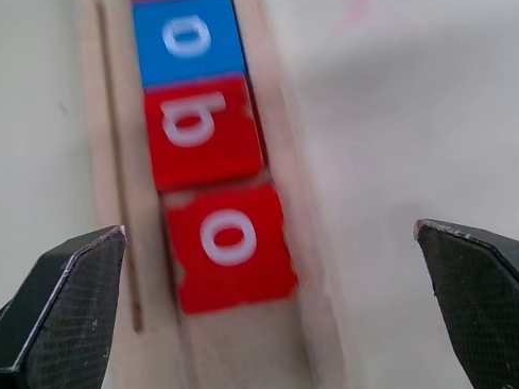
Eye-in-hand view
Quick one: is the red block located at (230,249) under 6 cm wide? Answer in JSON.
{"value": true}
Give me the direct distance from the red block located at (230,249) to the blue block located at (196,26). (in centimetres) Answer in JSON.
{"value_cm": 7.1}
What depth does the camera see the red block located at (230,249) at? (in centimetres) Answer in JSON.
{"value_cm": 11.1}
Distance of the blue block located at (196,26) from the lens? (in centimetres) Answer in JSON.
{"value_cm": 13.0}
